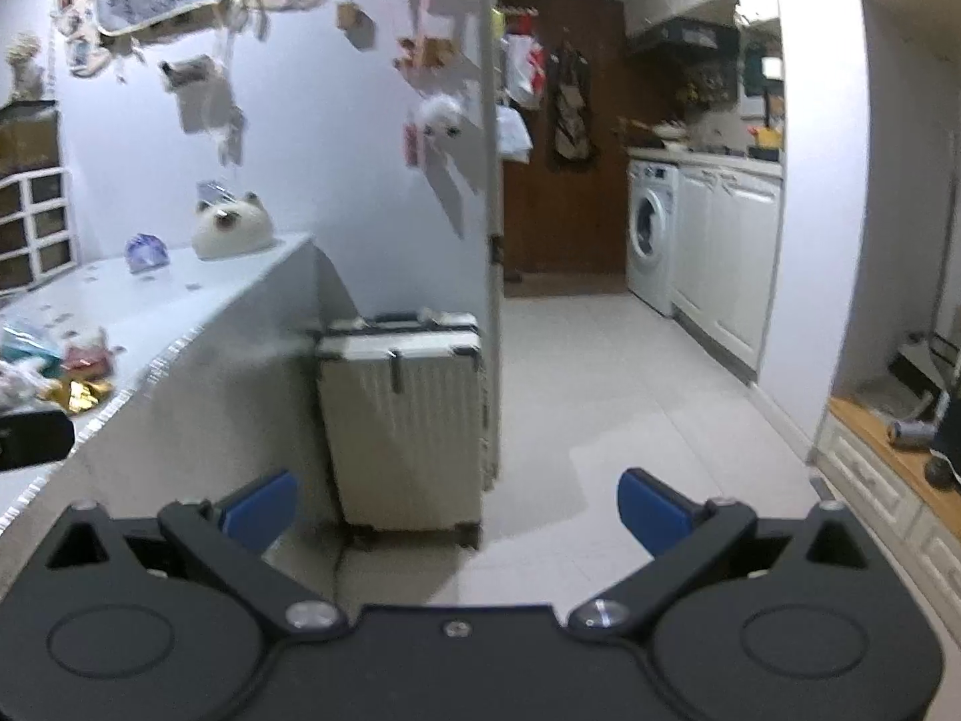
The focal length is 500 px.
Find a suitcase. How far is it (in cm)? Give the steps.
Position in the image: (401, 382)
Edge pixels: (326, 434), (483, 429)
Size in pixels = √((483 − 326)² + (434 − 429)²) = 157 px
Actual size ≈ 34.4 cm
Distance from the camera = focal length × actual size / size in pixels = 500 × 34.4 / 157 = 109.6 cm
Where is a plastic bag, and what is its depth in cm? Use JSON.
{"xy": [515, 144], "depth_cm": 250.4}
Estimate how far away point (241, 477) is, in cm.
62.7
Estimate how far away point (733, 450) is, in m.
1.47
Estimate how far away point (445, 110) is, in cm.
95.7
